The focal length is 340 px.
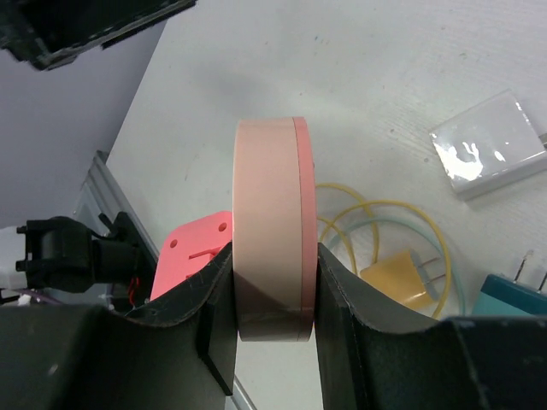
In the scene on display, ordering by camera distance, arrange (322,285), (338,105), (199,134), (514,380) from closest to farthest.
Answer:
1. (514,380)
2. (322,285)
3. (338,105)
4. (199,134)

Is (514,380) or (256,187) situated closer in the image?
(514,380)

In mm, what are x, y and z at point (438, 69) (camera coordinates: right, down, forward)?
(129, -116, 273)

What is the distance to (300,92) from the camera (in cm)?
36.5

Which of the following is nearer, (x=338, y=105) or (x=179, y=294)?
(x=179, y=294)

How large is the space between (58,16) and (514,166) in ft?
0.847

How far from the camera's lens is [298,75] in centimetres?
37.0

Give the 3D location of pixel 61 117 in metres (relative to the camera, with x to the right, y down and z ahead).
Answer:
(-0.397, -0.168, 0.601)

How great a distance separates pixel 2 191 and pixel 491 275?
0.763 meters

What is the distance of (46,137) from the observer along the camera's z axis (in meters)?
0.606

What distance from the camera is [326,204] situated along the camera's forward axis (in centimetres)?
32.2

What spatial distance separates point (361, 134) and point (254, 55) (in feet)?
0.658

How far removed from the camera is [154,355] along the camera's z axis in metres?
0.050

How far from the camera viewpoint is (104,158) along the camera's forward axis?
26.58 inches

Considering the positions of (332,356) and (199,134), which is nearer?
(332,356)

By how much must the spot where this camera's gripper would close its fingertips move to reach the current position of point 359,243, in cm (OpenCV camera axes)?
(7.1, 1.1, 14.5)

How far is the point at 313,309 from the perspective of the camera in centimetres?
11.7

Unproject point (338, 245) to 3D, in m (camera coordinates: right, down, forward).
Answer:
(0.053, 0.032, 0.307)

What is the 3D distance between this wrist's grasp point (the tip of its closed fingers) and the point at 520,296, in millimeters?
154

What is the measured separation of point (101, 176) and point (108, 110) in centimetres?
12.8

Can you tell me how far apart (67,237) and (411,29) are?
0.443 meters

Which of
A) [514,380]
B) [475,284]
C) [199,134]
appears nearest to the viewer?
[514,380]

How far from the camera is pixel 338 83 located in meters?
0.335

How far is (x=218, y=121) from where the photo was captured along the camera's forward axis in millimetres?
450

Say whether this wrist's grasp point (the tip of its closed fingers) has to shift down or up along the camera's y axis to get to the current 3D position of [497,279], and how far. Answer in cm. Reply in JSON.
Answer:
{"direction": "down", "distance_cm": 2.5}

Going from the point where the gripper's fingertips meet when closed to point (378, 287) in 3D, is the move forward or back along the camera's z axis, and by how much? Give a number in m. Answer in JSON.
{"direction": "forward", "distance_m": 0.102}

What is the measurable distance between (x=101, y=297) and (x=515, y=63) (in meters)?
0.653
